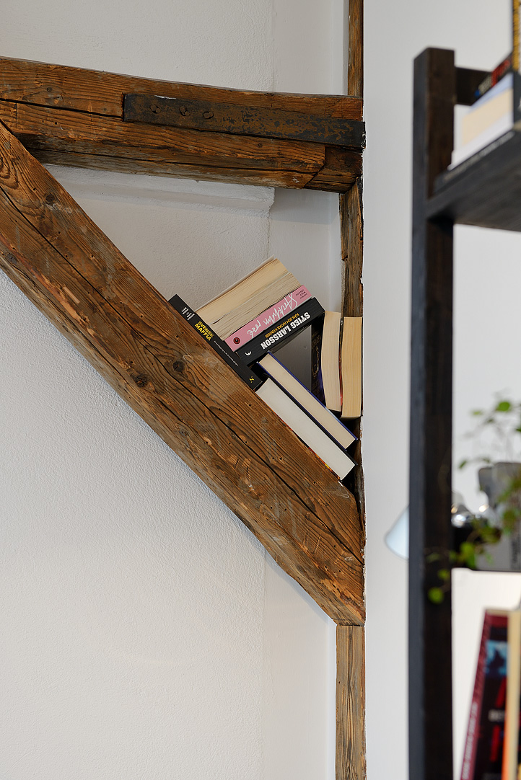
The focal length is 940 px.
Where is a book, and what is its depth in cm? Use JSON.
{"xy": [248, 298], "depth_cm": 180.8}
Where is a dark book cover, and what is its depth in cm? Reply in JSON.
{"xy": [216, 343], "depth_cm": 178.1}
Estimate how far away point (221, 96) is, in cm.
178.9
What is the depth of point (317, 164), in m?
1.826
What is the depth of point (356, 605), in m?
1.768
